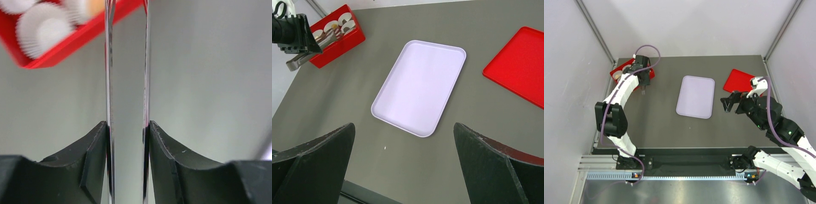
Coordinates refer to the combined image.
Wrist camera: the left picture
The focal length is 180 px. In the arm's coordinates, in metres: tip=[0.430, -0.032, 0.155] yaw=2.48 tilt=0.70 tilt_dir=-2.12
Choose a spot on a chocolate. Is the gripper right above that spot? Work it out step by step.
Chocolate: at (95, 5)
Where the gripper would land: (136, 99)
Error right in the image ≈ -0.058 m
Error up in the image ≈ 0.135 m
Image right, in the arm's axes = (cos(yaw), sin(yaw)) = (cos(2.48), sin(2.48)) = (-0.789, 0.614)
Image up, in the arm's axes = (-sin(yaw), cos(yaw)) = (-0.614, -0.789)
Move = error right × image right + error up × image up = -0.058 × (-0.789, 0.614) + 0.135 × (-0.614, -0.789) = (-0.037, -0.142) m
Target = tip + move = (0.430, -0.032) + (-0.037, -0.142) = (0.393, -0.174) m
Distance to move = √((-0.037)² + (-0.142)²) = 0.147 m
Lined up (within 0.02 m)? 0.147 ≥ 0.02, so no
